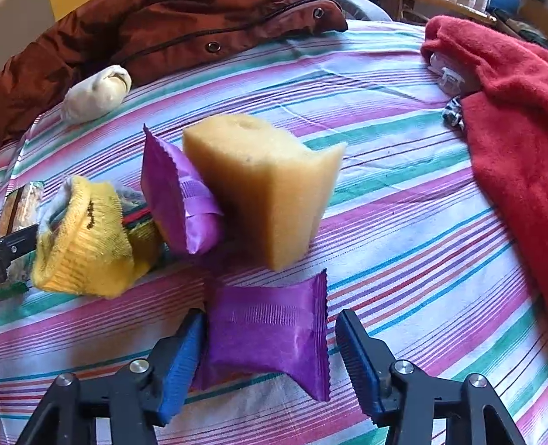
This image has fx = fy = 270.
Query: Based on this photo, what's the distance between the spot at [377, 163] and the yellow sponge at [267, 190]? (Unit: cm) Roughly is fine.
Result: 11 cm
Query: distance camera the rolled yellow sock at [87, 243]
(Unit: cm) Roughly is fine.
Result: 9 cm
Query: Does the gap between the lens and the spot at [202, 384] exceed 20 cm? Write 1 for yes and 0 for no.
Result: 0
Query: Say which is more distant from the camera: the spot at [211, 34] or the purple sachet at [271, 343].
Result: The spot at [211, 34]
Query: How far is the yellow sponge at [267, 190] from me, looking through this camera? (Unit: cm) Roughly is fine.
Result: 9 cm
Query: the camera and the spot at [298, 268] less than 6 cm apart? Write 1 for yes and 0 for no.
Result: 0
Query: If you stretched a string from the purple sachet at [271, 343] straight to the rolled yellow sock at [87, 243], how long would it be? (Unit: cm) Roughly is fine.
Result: 8 cm
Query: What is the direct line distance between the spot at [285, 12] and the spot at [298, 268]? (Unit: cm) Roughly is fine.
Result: 27 cm
